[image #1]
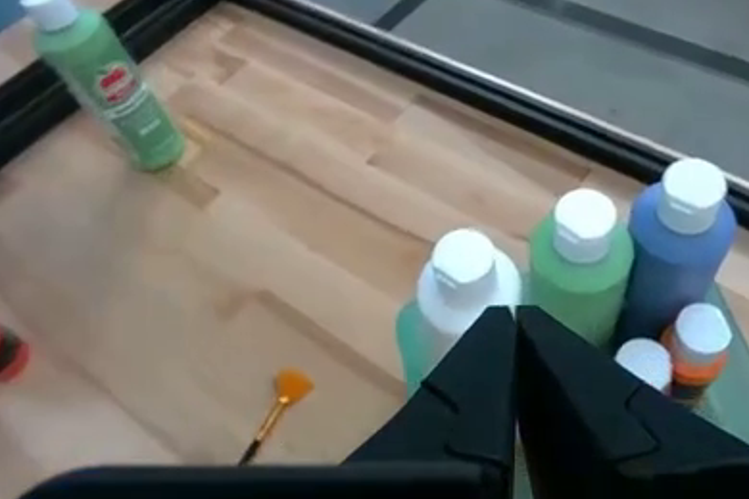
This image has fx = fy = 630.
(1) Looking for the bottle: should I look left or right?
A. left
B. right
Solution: A.
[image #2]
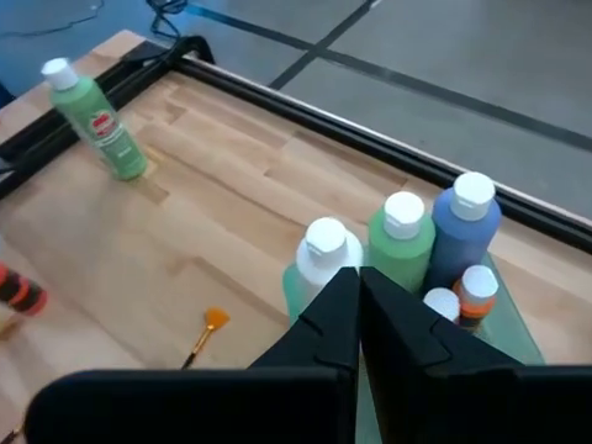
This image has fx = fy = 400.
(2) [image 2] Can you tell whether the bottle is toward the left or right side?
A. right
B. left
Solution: B.
